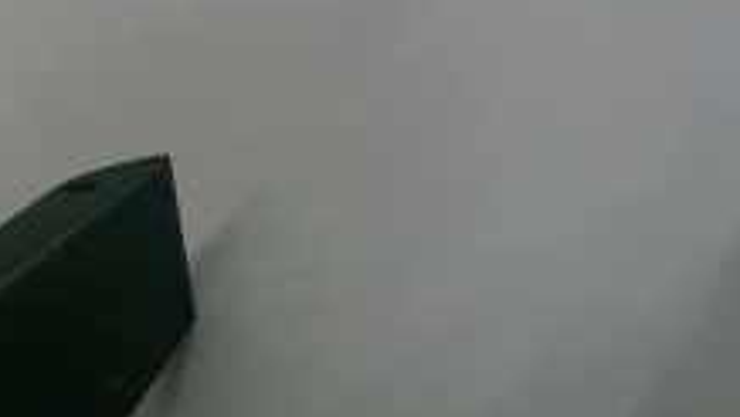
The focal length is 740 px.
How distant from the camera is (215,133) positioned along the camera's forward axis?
0.116 meters

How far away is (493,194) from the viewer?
10.7 cm

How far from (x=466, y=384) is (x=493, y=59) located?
0.172 ft

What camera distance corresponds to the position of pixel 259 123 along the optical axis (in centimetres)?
11.6

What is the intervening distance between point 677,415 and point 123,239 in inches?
2.75

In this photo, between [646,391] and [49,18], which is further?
[49,18]

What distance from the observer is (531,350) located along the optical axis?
9.7cm

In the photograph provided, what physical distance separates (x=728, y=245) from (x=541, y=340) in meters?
0.031

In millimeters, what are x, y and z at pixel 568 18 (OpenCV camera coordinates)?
(33, -32, 119)

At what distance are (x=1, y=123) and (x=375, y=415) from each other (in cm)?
7.2

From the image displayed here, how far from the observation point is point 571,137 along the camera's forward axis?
0.361 feet

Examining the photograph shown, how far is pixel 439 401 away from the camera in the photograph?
0.095m

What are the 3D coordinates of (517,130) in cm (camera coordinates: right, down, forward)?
(2.3, -1.2, 11.1)

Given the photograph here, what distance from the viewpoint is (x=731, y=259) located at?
0.099 meters

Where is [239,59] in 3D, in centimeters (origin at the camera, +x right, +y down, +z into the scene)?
(-2.0, -2.4, 12.1)

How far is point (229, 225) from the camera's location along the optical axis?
4.31 inches

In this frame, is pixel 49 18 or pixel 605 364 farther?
pixel 49 18

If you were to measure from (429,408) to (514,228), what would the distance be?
0.028 meters

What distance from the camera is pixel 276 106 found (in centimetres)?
11.7

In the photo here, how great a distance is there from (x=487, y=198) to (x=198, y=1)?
59 mm

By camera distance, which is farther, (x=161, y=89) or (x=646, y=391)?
(x=161, y=89)
